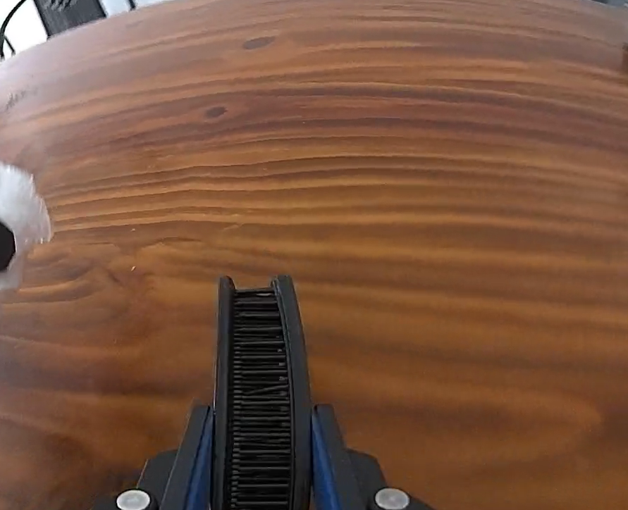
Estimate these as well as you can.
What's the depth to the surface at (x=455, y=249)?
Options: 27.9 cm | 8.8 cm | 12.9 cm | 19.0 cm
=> 19.0 cm
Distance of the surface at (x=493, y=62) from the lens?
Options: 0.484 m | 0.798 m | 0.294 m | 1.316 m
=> 0.294 m
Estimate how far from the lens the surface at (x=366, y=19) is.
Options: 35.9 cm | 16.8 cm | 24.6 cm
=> 35.9 cm
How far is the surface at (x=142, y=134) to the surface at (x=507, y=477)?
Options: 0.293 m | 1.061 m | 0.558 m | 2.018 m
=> 0.293 m
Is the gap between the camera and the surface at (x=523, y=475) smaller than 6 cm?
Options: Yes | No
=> No
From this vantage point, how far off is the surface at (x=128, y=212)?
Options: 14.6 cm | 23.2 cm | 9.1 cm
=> 23.2 cm
